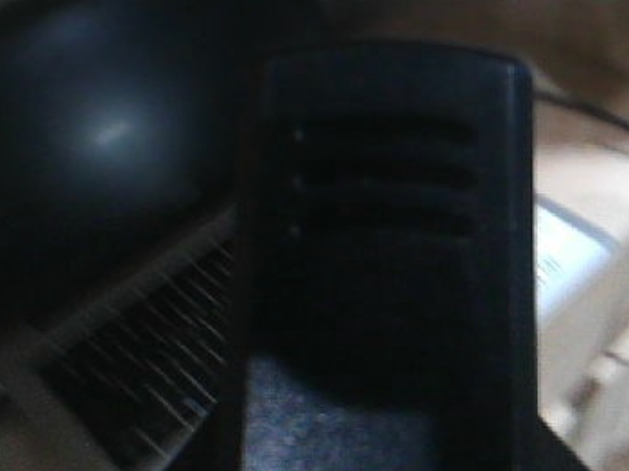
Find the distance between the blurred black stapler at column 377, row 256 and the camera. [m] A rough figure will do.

0.09m, roughly.

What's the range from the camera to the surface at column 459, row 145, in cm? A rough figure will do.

Close to 9cm.

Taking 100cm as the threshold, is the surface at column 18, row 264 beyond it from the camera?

No

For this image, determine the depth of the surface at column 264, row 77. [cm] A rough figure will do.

Approximately 9cm.

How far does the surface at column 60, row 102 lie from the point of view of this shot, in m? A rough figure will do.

Estimated at 0.52m.

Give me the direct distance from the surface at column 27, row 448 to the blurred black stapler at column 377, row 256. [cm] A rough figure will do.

Best guess: 44cm.

